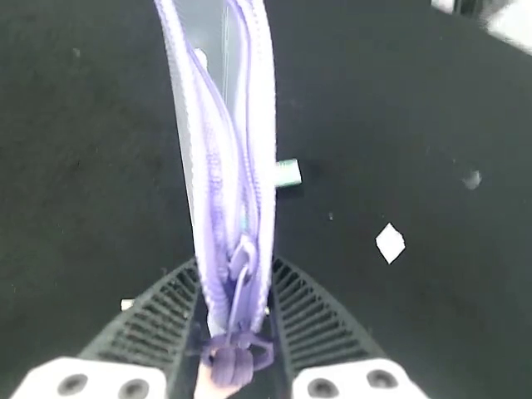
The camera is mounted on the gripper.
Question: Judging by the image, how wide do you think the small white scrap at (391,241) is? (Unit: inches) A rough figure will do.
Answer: About 1 in

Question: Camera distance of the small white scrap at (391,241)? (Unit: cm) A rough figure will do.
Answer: About 34 cm

